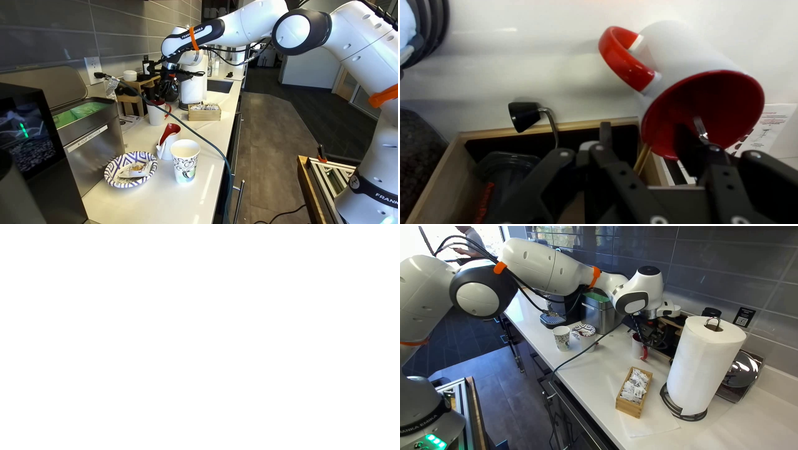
The camera is separated from the wooden organizer at (x=499, y=130) by 31 cm.
The slim shiny strip at (x=700, y=129) appears at a camera distance of 19 cm.
Of the spot at (x=550, y=45) and the spot at (x=592, y=124), the one farther from the camera is the spot at (x=592, y=124).
